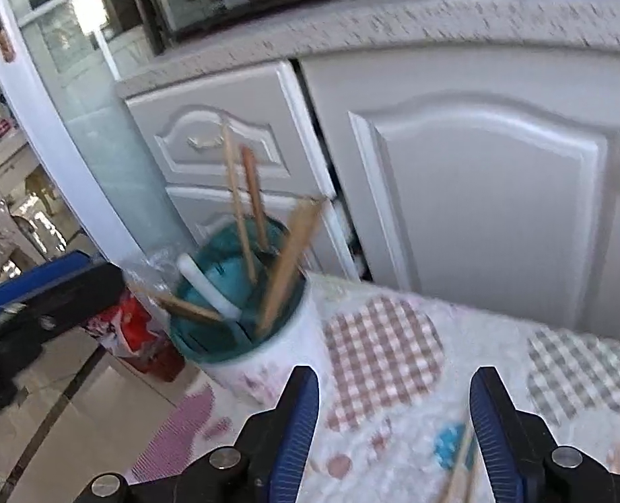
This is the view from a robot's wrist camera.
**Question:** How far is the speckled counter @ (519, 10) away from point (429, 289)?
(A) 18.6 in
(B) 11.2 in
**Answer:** A

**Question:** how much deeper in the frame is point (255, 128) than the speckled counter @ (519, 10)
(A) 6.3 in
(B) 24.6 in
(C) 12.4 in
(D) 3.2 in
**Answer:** C

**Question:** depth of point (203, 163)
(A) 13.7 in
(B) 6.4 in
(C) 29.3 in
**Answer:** C

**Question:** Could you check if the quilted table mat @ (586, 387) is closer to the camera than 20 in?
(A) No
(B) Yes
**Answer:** B

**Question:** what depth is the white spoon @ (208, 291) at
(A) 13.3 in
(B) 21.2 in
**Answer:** A

